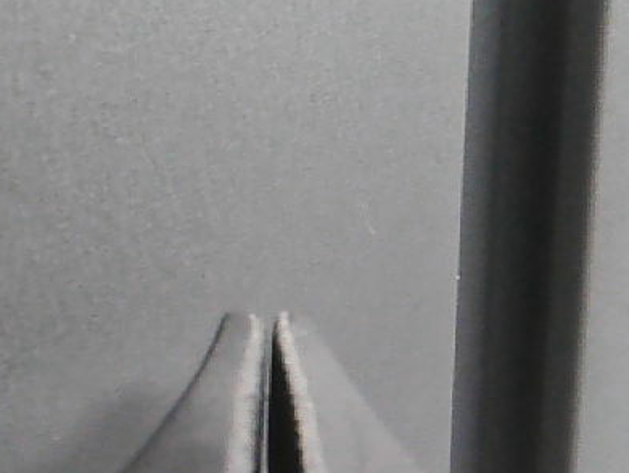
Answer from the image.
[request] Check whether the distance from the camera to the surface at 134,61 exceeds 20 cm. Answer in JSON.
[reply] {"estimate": false}
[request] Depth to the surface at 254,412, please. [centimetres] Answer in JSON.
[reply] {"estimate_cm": 9.4}
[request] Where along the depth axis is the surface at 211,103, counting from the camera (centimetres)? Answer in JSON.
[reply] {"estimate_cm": 15.2}
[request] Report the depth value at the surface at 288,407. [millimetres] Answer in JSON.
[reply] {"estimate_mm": 95}
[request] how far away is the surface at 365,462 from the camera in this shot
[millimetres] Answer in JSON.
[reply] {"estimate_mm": 82}
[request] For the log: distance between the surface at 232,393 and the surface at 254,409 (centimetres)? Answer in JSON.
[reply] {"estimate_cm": 0.3}
